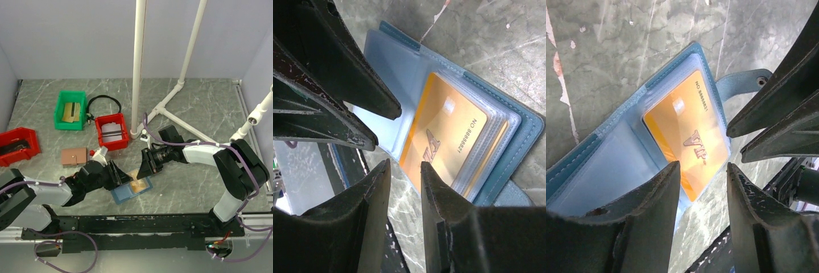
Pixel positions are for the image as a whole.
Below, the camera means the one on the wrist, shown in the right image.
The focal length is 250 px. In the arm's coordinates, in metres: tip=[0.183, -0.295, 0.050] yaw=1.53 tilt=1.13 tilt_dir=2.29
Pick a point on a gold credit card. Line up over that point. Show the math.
Gold credit card: pixel (686, 134)
Where the gripper would land: (671, 159)
Error right in the picture ~ 0.013 m
Error up in the picture ~ 0.016 m
Picture right, in the arm's axes = (cos(yaw), sin(yaw)) = (cos(1.53), sin(1.53)) = (0.041, 0.999)
Picture up, in the arm's axes = (-sin(yaw), cos(yaw)) = (-0.999, 0.041)
Move = error right * picture right + error up * picture up = 0.013 * (0.041, 0.999) + 0.016 * (-0.999, 0.041) = (-0.015, 0.014) m
Goal = tip + move = (0.183, -0.295) + (-0.015, 0.014) = (0.168, -0.281) m
Distance to move = sqrt((-0.015)**2 + 0.014**2) = 0.021 m
Lined up before the move (within 0.02 m)? 0.021 >= 0.02, so no
